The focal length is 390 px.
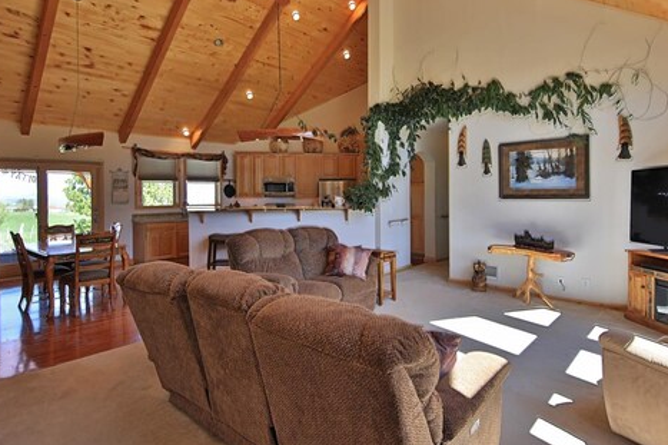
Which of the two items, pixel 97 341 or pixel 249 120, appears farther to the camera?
pixel 249 120

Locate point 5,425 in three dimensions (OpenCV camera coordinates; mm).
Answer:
(-2025, 1238, 2581)

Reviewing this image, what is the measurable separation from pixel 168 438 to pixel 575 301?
4665 mm

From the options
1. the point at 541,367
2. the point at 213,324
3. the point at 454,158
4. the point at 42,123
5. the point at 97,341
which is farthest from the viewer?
the point at 42,123

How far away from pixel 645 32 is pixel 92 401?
6.17m

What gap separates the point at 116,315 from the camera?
463 centimetres

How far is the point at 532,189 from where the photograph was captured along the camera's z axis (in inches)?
199

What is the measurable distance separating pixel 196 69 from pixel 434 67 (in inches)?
166

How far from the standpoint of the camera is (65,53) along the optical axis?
572 cm

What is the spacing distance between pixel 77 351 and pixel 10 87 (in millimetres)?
4803

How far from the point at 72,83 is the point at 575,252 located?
7.90 metres

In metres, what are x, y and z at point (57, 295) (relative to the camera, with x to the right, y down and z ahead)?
(-3.88, 1.00, 5.70)

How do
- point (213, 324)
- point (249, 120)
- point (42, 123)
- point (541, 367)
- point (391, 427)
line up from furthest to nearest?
point (249, 120) → point (42, 123) → point (541, 367) → point (213, 324) → point (391, 427)

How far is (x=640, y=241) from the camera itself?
4.06 meters

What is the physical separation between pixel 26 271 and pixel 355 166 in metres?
6.33

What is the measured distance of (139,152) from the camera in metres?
7.92

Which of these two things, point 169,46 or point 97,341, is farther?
point 169,46

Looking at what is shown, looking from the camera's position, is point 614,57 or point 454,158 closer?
point 614,57

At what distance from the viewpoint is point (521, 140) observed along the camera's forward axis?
16.7ft

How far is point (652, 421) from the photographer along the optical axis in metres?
2.04

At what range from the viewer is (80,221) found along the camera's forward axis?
7.46 m

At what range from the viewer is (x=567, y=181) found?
4.73 meters

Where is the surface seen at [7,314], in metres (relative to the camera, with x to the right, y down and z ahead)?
(-3.81, 1.04, 4.78)
